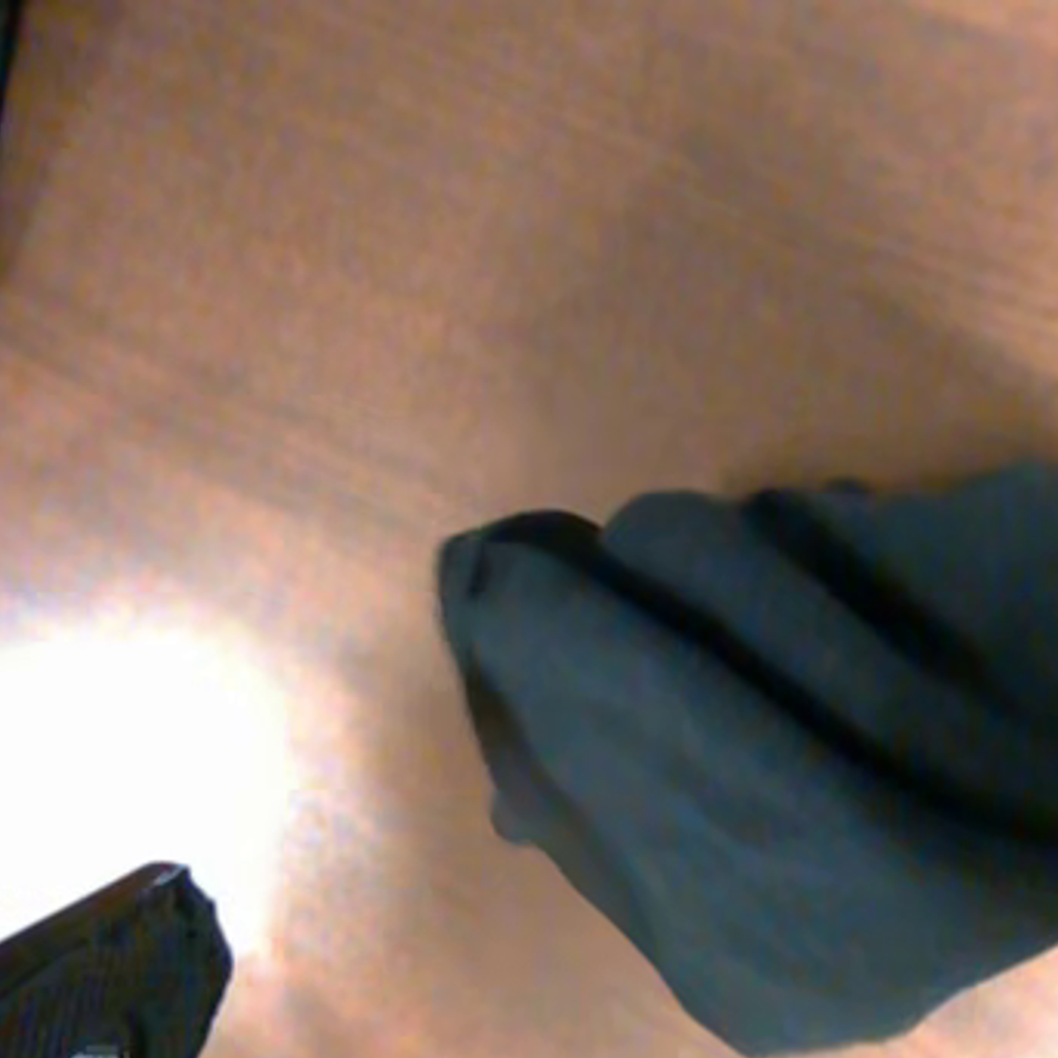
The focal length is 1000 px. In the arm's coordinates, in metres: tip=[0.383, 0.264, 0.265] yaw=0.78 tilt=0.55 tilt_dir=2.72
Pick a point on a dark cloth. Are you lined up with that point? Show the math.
Dark cloth: pixel (880, 723)
Going straight down, the gripper lands at: (827, 720)
Error right in the picture ≈ 0.016 m
Error up in the picture ≈ -0.001 m
Picture right, in the arm's axes = (cos(yaw), sin(yaw)) = (cos(0.78), sin(0.78)) = (0.711, 0.703)
Picture up, in the arm's axes = (-sin(yaw), cos(yaw)) = (-0.703, 0.711)
Move = error right × picture right + error up × picture up = 0.016 × (0.711, 0.703) + (-0.001) × (-0.703, 0.711) = (0.012, 0.011) m
Target = tip + move = (0.383, 0.264) + (0.012, 0.011) = (0.395, 0.275) m
Distance to move = √(0.012² + 0.011²) = 0.016 m
Lined up (within 0.02 m)? 0.016 < 0.02, so yes
